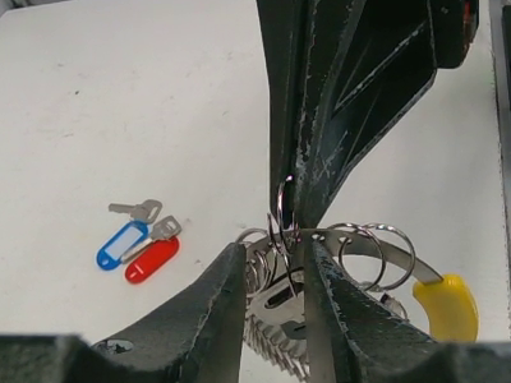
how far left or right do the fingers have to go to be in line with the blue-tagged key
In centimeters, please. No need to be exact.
12 centimeters to the left
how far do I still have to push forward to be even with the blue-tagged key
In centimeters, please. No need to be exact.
15 centimeters
